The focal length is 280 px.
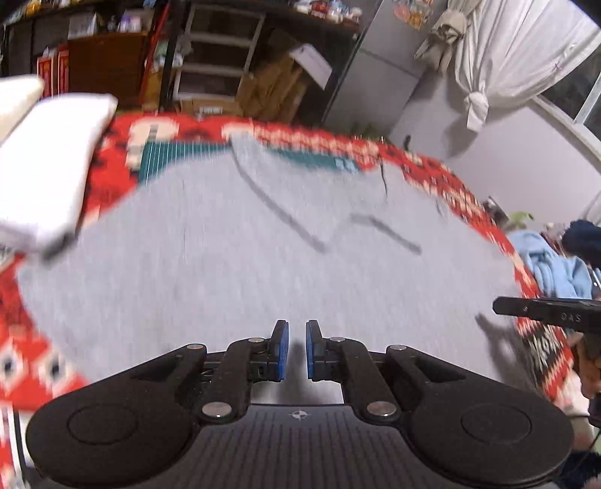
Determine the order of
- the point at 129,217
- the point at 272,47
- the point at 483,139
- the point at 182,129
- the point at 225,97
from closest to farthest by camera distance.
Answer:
the point at 129,217
the point at 182,129
the point at 483,139
the point at 272,47
the point at 225,97

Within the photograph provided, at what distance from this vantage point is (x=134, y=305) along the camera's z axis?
0.546 ft

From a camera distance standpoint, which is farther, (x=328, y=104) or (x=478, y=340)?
(x=328, y=104)

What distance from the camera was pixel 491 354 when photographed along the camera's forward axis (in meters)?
0.26

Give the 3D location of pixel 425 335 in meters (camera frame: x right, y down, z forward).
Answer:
(0.120, 0.069, 0.243)

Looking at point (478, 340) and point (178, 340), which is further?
point (478, 340)

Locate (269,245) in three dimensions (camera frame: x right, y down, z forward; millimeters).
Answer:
(-27, -16, 240)

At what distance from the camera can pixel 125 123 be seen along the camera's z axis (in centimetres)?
30.0

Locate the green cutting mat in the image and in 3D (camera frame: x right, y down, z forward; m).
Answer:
(180,158), at (-0.136, -0.118, 0.281)

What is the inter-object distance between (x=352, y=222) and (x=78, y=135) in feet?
1.06

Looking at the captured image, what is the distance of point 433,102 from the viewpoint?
1.42 metres

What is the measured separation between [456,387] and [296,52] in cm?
176.6

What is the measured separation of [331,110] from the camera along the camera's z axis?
1.59 metres

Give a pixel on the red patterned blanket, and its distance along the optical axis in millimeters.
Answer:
[113,169], 240 millimeters

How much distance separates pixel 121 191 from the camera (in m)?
0.23

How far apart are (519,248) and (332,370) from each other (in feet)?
2.26

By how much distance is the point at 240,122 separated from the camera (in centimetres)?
39.5

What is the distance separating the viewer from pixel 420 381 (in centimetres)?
7.1

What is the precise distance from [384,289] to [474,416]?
0.687 feet

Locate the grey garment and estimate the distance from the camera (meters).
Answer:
[263,271], 0.222 meters
